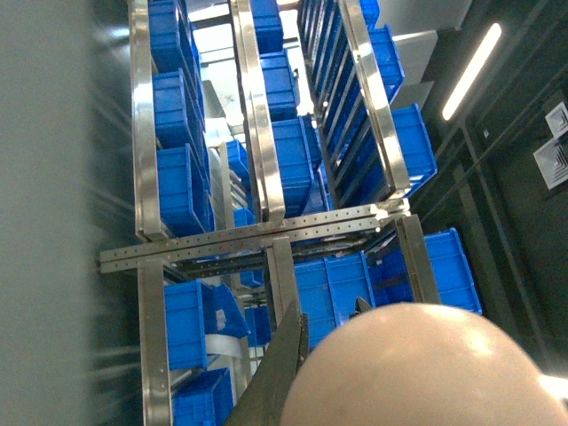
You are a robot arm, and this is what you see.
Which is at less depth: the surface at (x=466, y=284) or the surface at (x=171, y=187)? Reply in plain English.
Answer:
The surface at (x=466, y=284) sits closer.
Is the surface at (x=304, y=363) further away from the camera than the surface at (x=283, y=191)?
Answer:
No
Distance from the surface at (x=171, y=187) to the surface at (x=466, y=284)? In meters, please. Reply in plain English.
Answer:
It comes to 1.32 m.
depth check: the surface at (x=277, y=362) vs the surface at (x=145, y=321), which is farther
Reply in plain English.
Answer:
The surface at (x=145, y=321) sits farther back.
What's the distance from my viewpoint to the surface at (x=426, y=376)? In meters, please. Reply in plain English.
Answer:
The surface at (x=426, y=376) sits about 0.06 m away.
